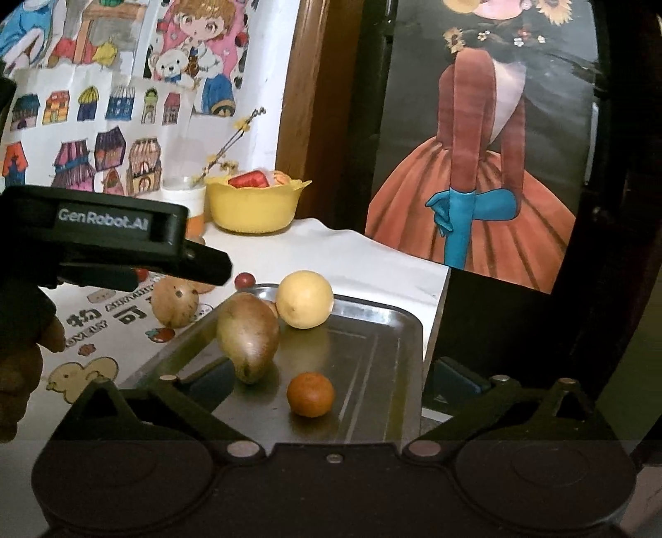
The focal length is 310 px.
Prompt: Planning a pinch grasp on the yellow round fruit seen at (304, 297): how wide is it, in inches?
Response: approx. 2.1 inches

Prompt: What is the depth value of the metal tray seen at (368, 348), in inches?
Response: approx. 11.3 inches

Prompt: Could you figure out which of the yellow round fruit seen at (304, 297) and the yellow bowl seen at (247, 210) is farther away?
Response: the yellow bowl

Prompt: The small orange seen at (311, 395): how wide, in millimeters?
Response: approx. 32 millimeters

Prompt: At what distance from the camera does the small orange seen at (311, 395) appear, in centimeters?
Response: approx. 19.4 centimeters

